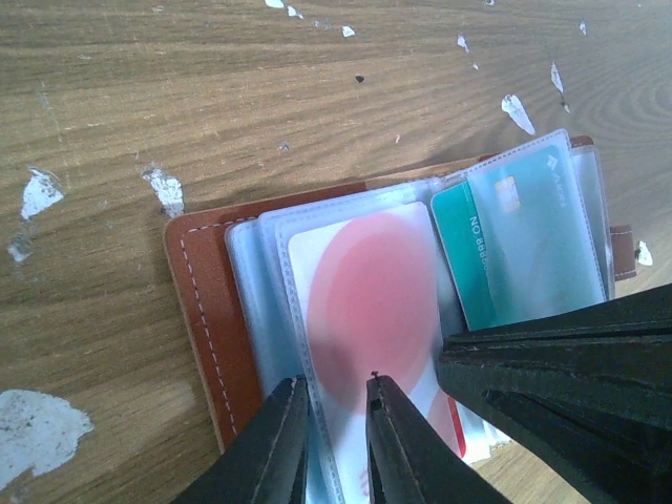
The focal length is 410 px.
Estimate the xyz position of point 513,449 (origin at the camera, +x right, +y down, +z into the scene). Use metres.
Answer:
(0.069, 0.074, 0.156)

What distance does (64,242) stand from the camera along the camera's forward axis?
8.3 centimetres

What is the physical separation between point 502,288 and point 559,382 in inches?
1.68

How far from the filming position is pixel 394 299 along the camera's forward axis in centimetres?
11.5

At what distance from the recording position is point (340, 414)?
0.335ft

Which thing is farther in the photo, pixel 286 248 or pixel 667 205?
pixel 667 205

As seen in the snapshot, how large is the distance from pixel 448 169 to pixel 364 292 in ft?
0.195

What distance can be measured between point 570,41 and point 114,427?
0.224 meters

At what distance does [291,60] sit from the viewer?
0.110 metres

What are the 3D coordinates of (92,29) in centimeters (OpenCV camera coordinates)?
(-5.1, -4.8, 8.6)

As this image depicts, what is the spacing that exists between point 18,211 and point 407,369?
10.0cm

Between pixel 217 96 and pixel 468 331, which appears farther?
pixel 468 331

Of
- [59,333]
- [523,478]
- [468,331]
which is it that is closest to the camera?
[59,333]

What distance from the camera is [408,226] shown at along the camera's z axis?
119 mm

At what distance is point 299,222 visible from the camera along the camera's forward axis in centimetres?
9.7

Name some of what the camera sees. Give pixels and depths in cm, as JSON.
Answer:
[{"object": "sleeved white card", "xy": [366, 284], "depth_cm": 10.9}, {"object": "matt wood-grain table", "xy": [264, 96], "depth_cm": 10.6}, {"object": "smooth teal card", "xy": [464, 256], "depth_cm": 12.9}, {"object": "card holder", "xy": [200, 305], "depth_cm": 9.5}]

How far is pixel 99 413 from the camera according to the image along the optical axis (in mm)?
86

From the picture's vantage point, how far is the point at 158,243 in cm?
9.2
